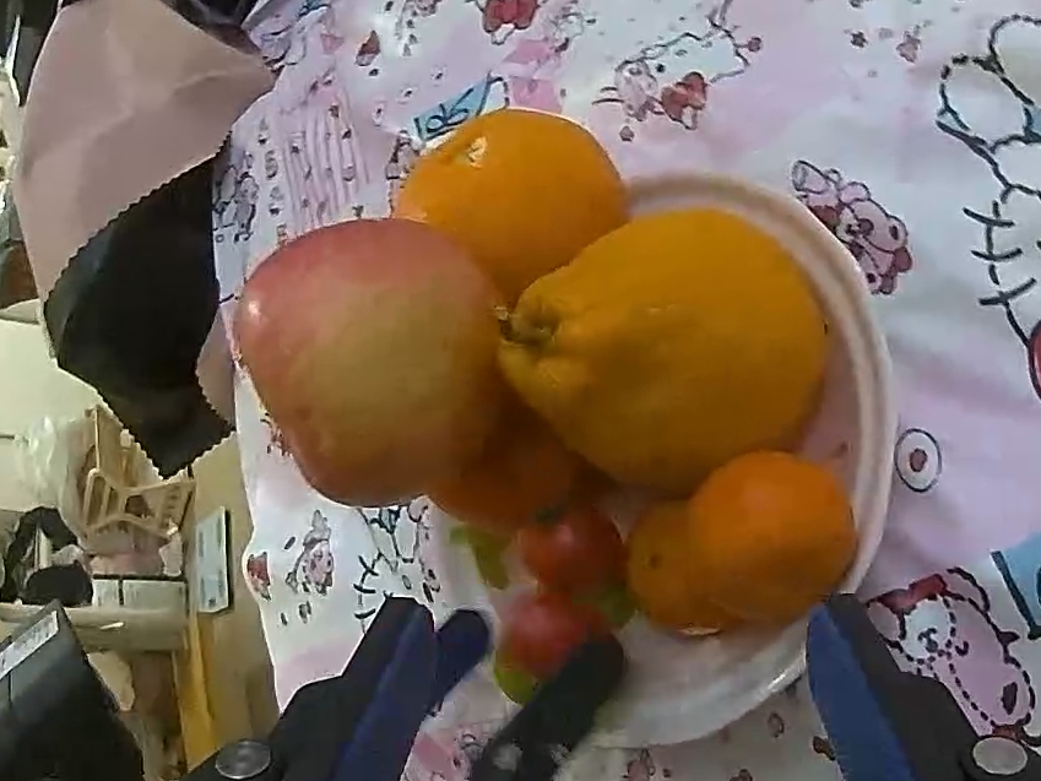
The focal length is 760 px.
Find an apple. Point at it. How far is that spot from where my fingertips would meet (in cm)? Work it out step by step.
Where the fingertips would meet: at (625, 626), depth ≈ 12.9 cm
Apple: at (367, 374), depth ≈ 17.4 cm
Ahead = object depth − fingertip depth = 17.4 − 12.9 = 4.5 cm
Right of the fingertips ≈ -6.1 cm
Down from the fingertips ≈ -4.7 cm
Total distance = √(ahead² + right² + down²) = √(4.5² + (-6.1)² + (-4.7)²) = 8.9 cm
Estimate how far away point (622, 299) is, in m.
0.182
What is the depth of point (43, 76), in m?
0.477
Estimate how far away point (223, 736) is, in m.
1.339
